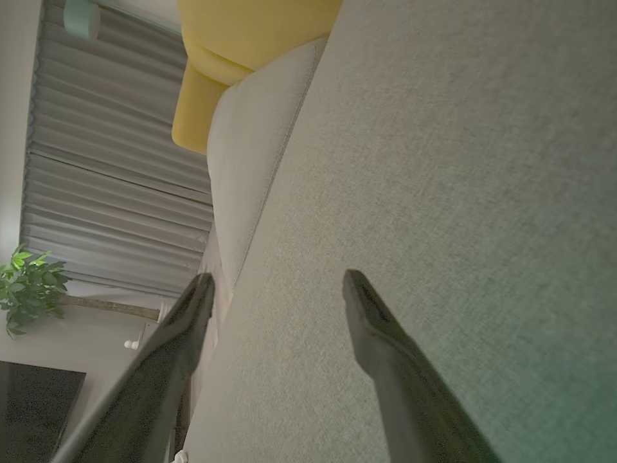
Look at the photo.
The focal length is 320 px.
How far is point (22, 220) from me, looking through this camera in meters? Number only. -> 3.28
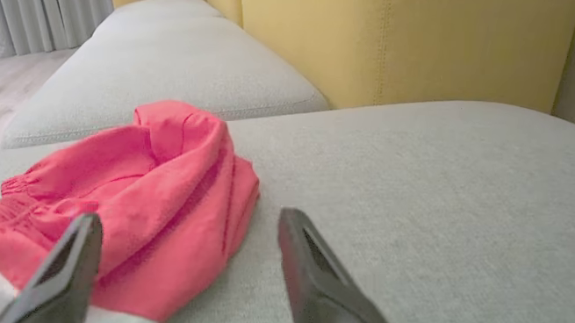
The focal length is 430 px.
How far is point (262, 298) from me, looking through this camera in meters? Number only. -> 0.24
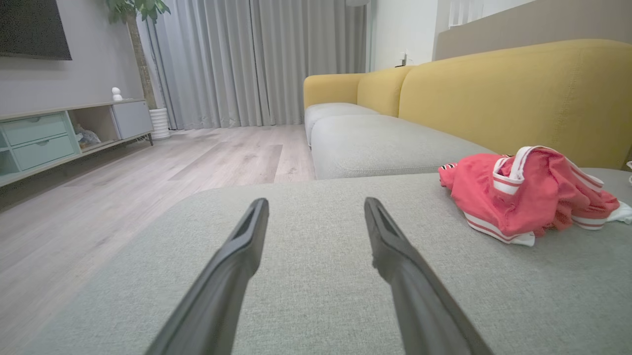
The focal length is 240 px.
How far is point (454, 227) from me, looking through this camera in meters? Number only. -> 0.31
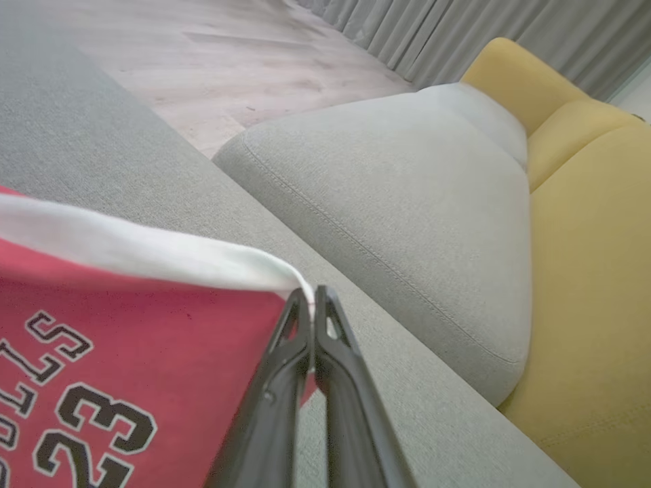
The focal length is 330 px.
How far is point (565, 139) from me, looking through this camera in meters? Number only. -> 1.38
